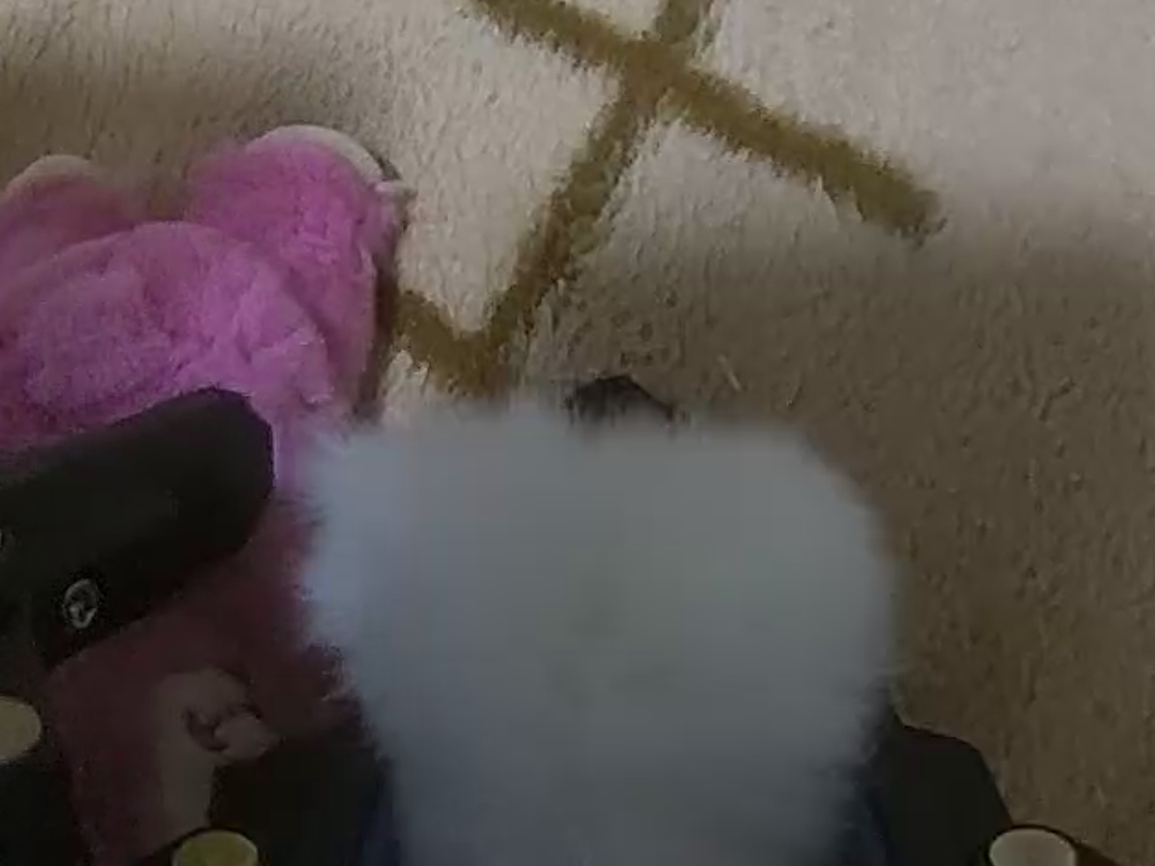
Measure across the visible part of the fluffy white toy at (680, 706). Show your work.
Actual size: about 4.4 cm
Endpoints: (355, 700), (886, 711)
Size in pixels = sqrt((886 - 355)^2 + (711 - 700)^2) = 531 px
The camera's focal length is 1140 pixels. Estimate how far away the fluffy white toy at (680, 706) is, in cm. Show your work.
Distance = focal length * actual size / size in pixels = 1140 * 4.4 / 531 = 9.4 cm
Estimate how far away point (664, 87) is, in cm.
15.6
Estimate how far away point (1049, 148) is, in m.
0.142
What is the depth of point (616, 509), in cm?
9.6
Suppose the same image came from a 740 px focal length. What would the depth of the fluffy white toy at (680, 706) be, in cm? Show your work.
Distance = focal length * actual size / size in pixels = 740 * 4.4 / 531 = 6.1 cm
